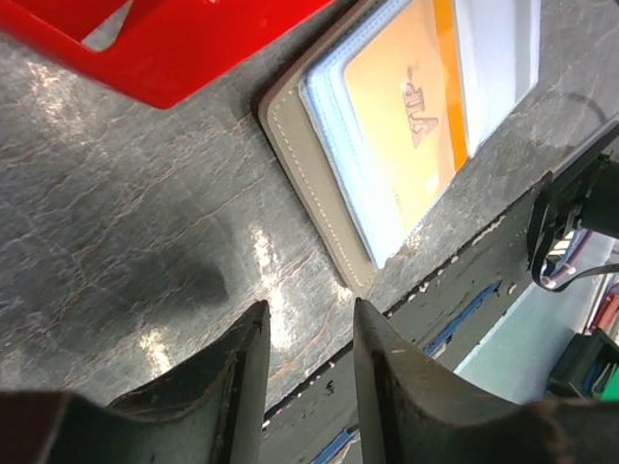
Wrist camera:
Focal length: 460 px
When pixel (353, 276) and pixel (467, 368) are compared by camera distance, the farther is pixel (467, 368).
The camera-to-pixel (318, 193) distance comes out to 6.1 inches.
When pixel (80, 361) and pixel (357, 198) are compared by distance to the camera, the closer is pixel (80, 361).
